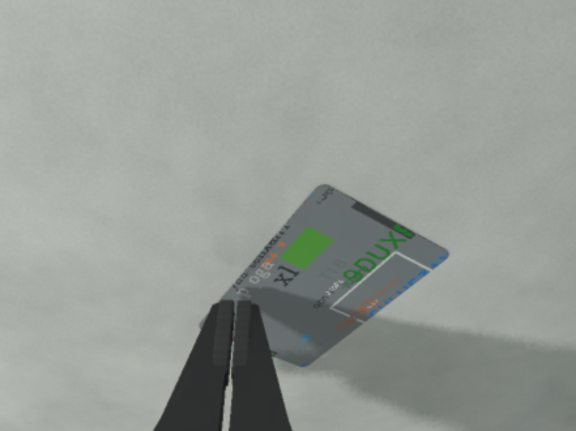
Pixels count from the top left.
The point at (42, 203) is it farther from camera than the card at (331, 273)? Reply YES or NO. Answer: NO
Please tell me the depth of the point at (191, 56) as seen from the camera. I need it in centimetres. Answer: 9.7
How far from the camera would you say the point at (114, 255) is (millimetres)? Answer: 139
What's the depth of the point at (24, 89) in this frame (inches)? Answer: 4.0
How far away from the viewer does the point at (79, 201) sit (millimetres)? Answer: 124
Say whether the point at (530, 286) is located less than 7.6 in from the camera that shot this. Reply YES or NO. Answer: YES
